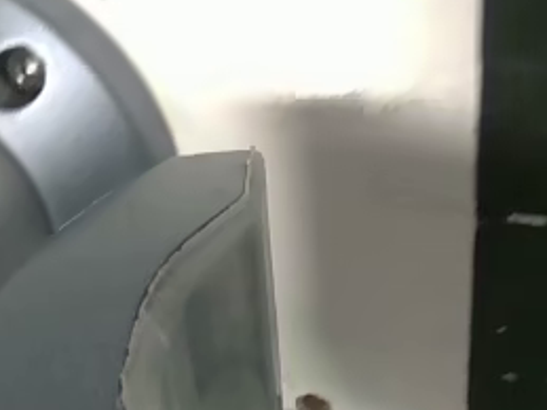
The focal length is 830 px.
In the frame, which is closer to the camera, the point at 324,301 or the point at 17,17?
the point at 17,17

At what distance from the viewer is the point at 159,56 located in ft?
0.558

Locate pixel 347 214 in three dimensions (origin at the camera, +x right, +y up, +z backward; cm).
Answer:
(1.6, -0.2, -17.9)

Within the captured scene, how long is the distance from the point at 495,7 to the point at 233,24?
0.049 metres

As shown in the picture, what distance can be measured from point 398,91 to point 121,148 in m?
0.057

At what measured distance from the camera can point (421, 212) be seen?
0.569 feet

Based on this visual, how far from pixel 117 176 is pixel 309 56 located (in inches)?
1.83

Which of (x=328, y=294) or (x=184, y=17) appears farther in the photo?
(x=328, y=294)

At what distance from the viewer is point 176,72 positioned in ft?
0.562

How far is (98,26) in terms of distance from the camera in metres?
0.169

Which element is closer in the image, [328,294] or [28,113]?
[28,113]

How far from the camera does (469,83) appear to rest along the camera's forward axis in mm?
155

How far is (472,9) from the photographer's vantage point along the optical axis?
14.7cm

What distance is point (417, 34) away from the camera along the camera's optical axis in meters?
0.153

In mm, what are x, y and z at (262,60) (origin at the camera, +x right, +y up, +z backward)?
(-2, 28, -164)

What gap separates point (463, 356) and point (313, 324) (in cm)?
3.6

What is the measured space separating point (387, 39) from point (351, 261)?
0.054m

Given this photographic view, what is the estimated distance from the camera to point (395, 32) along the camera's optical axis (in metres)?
0.153

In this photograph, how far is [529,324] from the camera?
182 millimetres

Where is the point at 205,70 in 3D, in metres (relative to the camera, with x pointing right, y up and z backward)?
(-0.014, 0.027, -0.169)

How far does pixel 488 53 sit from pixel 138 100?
0.070m
